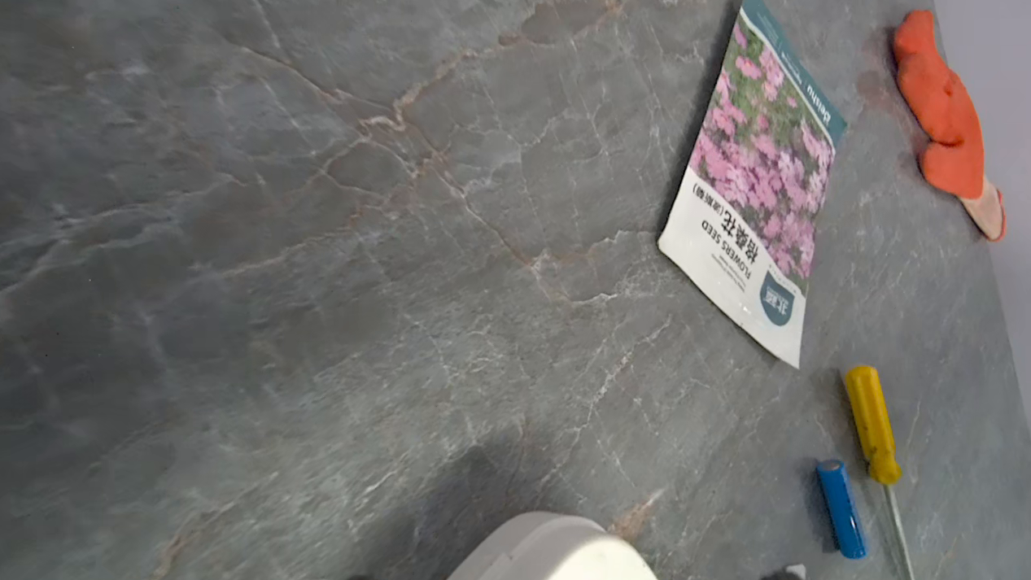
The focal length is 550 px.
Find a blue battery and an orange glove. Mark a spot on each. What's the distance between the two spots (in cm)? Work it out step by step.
Blue battery: at (831, 469), depth ≈ 29.2 cm
Orange glove: at (928, 83), depth ≈ 44.1 cm
Difference across the image ≈ 28.8 cm
Depth difference = 44.1 − 29.2 = 14.9 cm
Distance = √(difference across the image² + depth difference²) = √(28.8² + 14.9²) = 32.4 cm
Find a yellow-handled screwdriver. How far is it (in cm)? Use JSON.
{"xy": [863, 388], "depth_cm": 31.7}
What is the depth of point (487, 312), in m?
0.189
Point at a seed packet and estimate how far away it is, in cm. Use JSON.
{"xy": [739, 232], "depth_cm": 27.0}
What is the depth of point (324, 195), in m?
0.161
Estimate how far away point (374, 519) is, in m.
0.157
